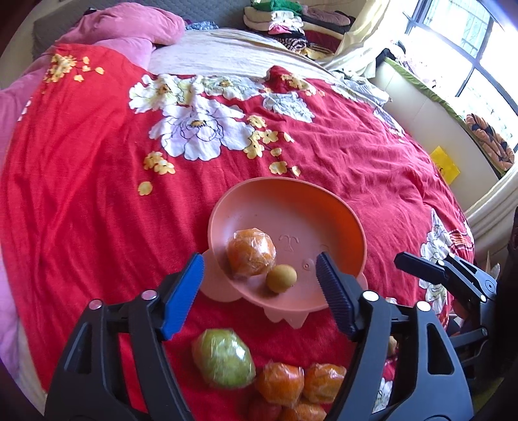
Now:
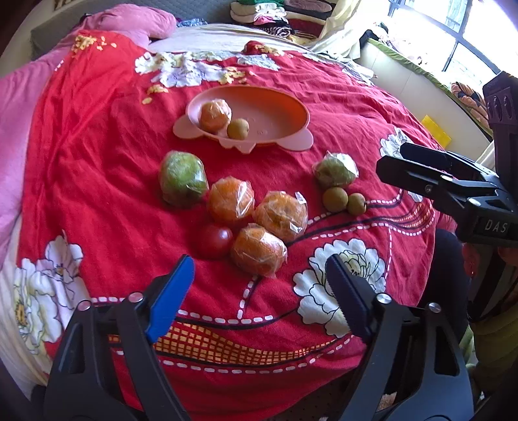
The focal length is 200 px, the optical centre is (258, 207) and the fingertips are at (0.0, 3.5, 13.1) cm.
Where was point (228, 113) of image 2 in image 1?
[273, 259]
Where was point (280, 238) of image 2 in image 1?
[322, 407]
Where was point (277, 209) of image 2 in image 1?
[326, 391]
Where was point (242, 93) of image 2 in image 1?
[281, 190]
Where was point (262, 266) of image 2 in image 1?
out of view
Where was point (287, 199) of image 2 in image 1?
[335, 379]
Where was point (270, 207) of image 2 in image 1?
[320, 391]
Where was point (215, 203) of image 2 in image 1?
[269, 398]
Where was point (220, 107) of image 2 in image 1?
[261, 249]
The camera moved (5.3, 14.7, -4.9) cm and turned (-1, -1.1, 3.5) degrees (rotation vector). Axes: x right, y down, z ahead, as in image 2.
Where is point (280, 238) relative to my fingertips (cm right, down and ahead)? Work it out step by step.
In image 1: (322, 407)
Lens distortion: too large to triangulate
Estimated depth ≈ 15.1 cm
Right of the camera = (x - centre x) * depth / focal length = (280 - 258) * 15.1 / 200 = 1.7 cm
Down from the camera = (y - centre y) * depth / focal length = (238 - 207) * 15.1 / 200 = 2.3 cm
From the fingertips = (right, down, depth) - fingertips = (1.7, 2.3, 15.1) - (0.0, 3.5, 13.1) = (1.7, -1.2, 2.0) cm
Between the fingers? no
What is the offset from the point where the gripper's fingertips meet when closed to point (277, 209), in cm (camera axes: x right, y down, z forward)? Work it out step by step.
In image 1: (326, 391)
Lens distortion: too large to triangulate
Estimated depth ≈ 15.6 cm
Right of the camera = (x - centre x) * depth / focal length = (277 - 258) * 15.6 / 200 = 1.5 cm
Down from the camera = (y - centre y) * depth / focal length = (209 - 207) * 15.6 / 200 = 0.2 cm
From the fingertips = (right, down, depth) - fingertips = (1.5, 0.2, 15.6) - (0.0, 3.5, 13.1) = (1.5, -3.3, 2.5) cm
Between the fingers? no
